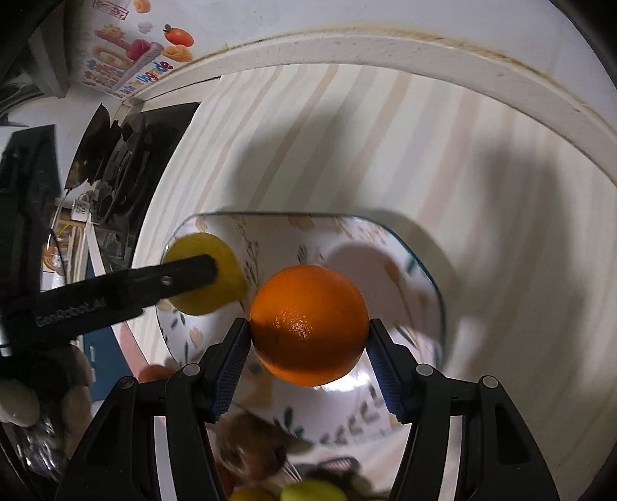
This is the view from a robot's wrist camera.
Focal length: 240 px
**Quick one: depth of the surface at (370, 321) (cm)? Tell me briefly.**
10.7 centimetres, roughly.

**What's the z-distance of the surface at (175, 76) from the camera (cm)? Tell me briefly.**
It's 32.4 centimetres away.

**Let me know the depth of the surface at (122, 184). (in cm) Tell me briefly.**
I'd estimate 31.1 centimetres.

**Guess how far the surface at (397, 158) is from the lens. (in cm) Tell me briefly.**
Somewhere near 15.8 centimetres.

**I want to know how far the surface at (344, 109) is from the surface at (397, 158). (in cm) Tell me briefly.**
Approximately 7.3 centimetres.

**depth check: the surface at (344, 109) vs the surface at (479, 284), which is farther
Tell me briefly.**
Probably the surface at (344, 109).

